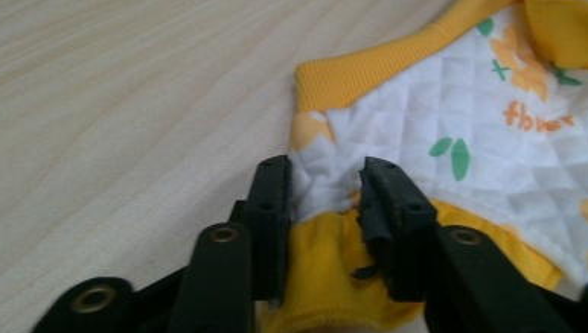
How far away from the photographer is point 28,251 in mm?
101

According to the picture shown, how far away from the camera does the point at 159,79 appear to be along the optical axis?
0.416 feet

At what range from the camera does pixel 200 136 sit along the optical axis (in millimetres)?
120

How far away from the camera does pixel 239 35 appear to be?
0.138 metres

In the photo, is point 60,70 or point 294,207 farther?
point 60,70

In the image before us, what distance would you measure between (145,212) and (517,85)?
0.447 ft

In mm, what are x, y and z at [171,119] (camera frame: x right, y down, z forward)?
(-45, -17, 122)

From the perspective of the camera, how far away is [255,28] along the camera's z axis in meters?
0.140

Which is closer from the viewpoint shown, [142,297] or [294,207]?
[142,297]

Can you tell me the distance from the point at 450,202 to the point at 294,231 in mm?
44

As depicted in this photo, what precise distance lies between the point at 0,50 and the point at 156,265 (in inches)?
4.02

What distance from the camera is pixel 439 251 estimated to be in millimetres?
67

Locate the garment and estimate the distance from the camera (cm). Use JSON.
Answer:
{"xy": [465, 114], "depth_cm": 10.5}

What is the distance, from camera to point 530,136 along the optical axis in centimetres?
10.6

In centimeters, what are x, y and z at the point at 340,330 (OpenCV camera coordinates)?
(1.2, 4.3, 8.6)

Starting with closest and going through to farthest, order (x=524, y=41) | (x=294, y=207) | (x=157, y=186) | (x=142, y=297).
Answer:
(x=142, y=297), (x=294, y=207), (x=157, y=186), (x=524, y=41)

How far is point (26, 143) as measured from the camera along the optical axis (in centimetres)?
11.3

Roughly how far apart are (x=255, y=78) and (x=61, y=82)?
0.233 feet
